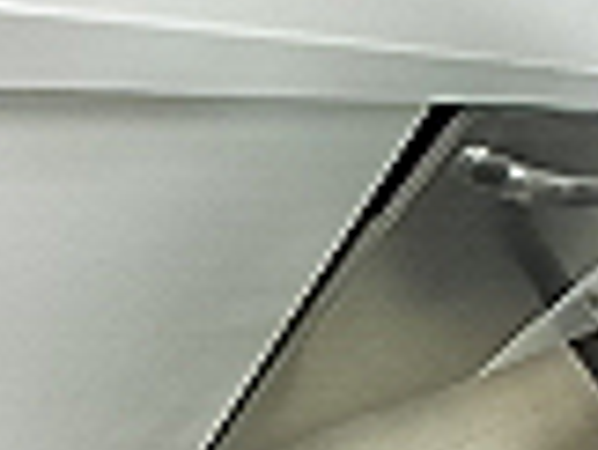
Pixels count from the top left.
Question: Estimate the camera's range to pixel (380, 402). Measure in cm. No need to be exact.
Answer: 112

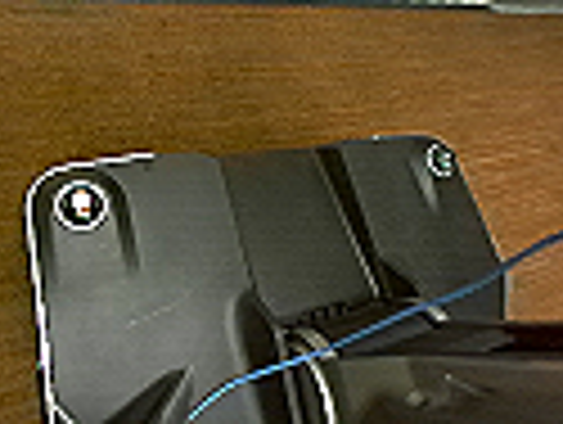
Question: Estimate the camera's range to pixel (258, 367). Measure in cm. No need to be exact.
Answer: 44

